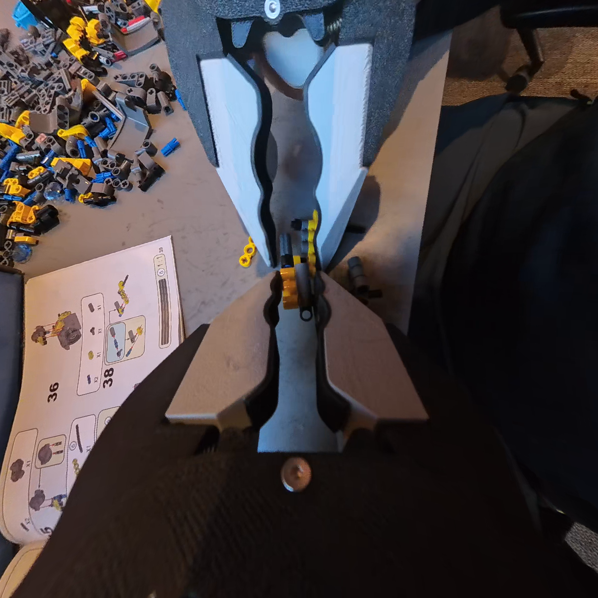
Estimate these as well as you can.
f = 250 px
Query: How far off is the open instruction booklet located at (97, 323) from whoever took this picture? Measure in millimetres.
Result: approximately 182 millimetres
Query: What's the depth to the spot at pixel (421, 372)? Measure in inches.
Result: approximately 3.0 inches
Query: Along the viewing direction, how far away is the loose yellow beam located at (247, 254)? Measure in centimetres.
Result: approximately 17.1 centimetres
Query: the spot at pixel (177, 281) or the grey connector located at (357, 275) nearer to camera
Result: the grey connector located at (357, 275)
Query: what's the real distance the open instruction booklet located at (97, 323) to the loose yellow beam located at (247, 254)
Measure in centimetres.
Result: approximately 12.2 centimetres
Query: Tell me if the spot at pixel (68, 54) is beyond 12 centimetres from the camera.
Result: yes
